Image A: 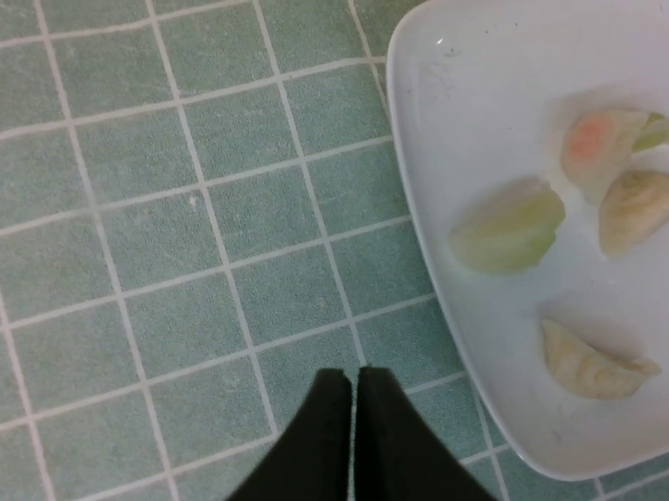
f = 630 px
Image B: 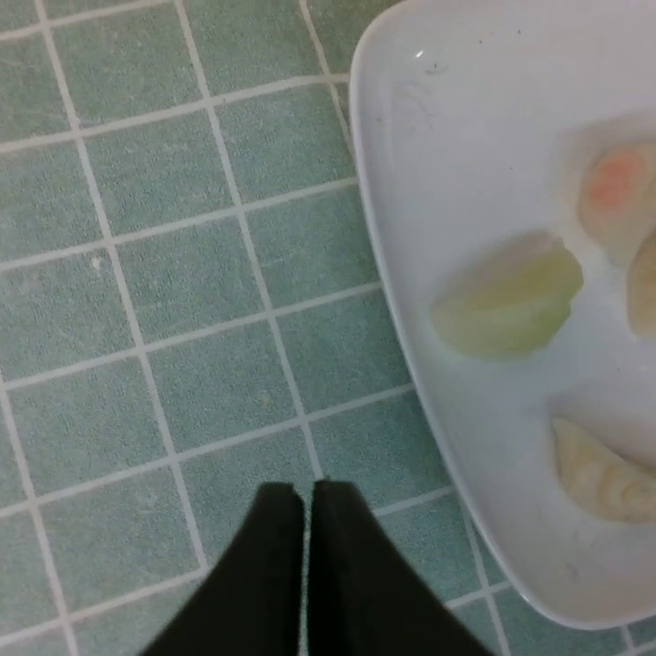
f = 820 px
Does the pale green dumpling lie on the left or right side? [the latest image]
right
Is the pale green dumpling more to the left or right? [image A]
right
